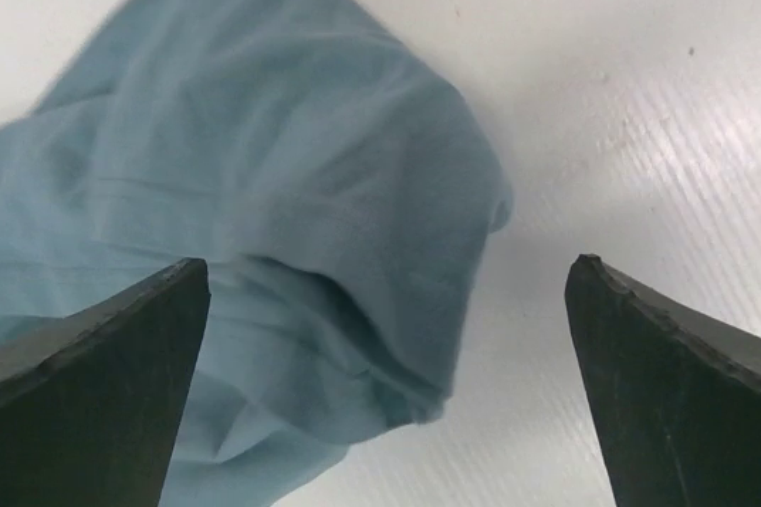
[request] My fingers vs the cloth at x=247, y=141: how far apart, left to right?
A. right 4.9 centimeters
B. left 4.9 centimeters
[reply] B.
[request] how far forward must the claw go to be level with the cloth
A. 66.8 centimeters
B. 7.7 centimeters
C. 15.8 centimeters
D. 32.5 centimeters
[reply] B.
